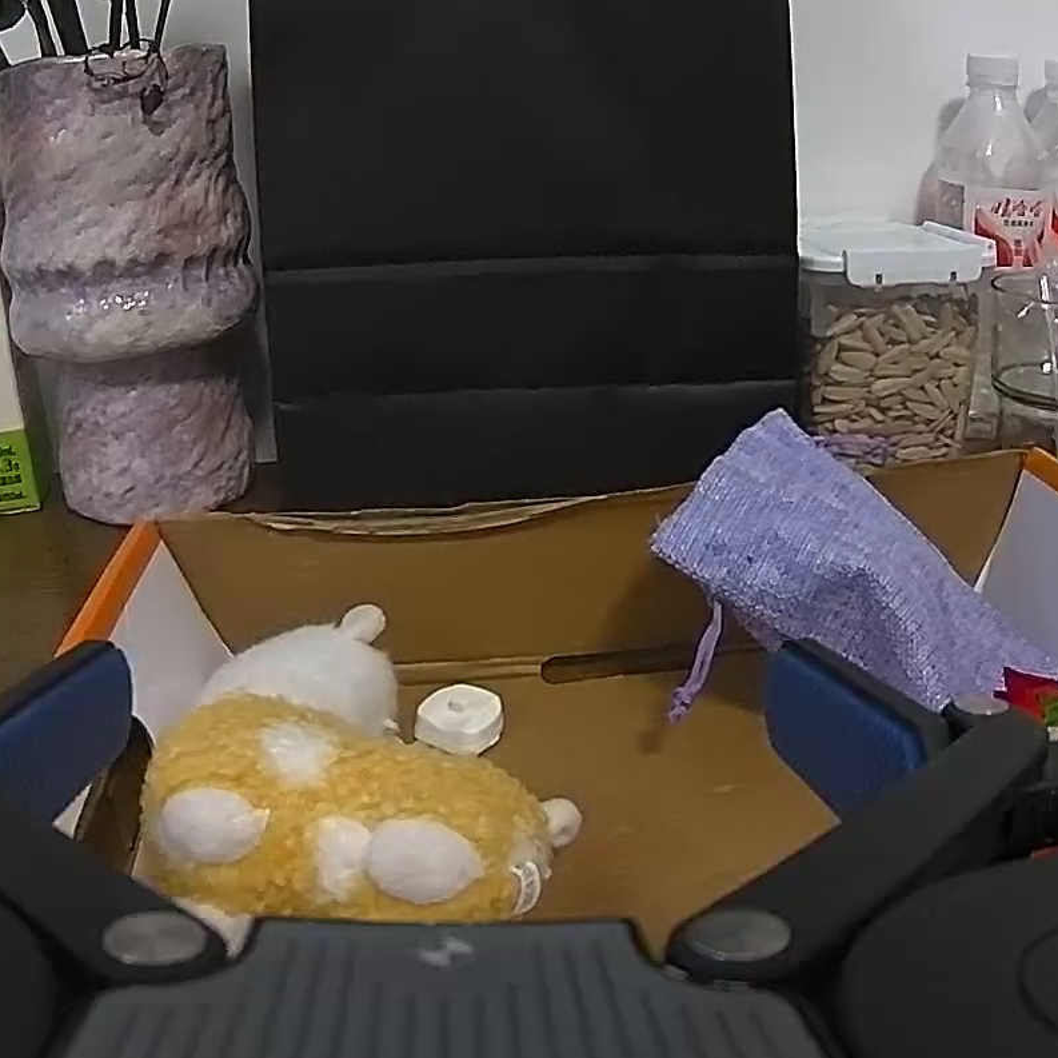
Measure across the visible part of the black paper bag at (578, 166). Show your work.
Physical size ≈ 25.2 cm
Opposite edges: (255, 187), (794, 152)
Size in the image = √((794 - 255)² + (187 - 152)²) = 540 px
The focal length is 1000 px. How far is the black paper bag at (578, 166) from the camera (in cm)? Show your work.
Depth = focal length × physical size / size in the image = 1000 × 25.2 / 540 = 46.7 cm
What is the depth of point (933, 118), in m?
0.54
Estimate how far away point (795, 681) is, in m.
0.13
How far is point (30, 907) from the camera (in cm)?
6.2
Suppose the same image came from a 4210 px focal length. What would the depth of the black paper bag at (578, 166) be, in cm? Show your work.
Depth = focal length × physical size / size in the image = 4210 × 25.2 / 540 = 196.5 cm
